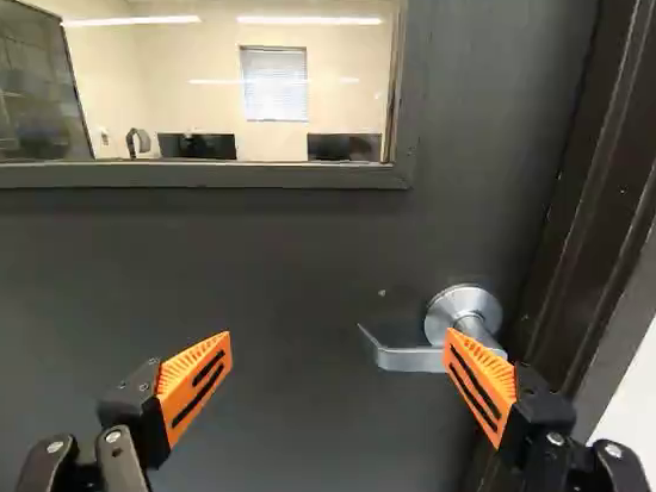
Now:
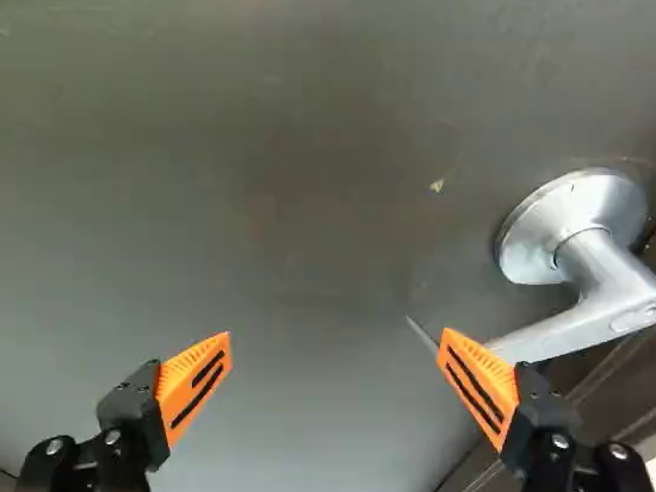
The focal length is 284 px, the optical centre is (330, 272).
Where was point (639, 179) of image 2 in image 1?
[492, 290]
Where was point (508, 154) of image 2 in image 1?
[419, 276]
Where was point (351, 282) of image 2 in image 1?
[339, 348]
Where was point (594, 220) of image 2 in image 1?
[471, 311]
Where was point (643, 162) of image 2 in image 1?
[493, 279]
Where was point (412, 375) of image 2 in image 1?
[388, 424]
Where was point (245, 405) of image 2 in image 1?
[256, 456]
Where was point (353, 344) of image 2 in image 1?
[342, 396]
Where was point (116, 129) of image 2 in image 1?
[218, 263]
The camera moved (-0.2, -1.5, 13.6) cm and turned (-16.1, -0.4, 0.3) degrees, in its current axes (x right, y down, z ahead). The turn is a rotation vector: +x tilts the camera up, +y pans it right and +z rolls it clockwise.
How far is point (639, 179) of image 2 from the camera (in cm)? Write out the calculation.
Same point in image 1: (492, 290)
Lens distortion: too large to triangulate
Estimated depth ≈ 16.1 cm
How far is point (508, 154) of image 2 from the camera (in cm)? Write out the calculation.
Same point in image 1: (419, 276)
Lens distortion: small
With the camera's turn undone = (419, 276) rotated by (16.1, 0.4, -0.3) degrees = (424, 194)
Parallax in x = 424 - 508 = -84 px
Pixels from centre = 424 - 330 = 94 px
Depth = (focal length × move right - pixels from centre × move ahead) / parallax = (284 × (-0.2) - 94 × 13.6) / (-84) = (-56.8 - 1278.4) / (-84) = -1335.2 / (-84) = 15.9 cm
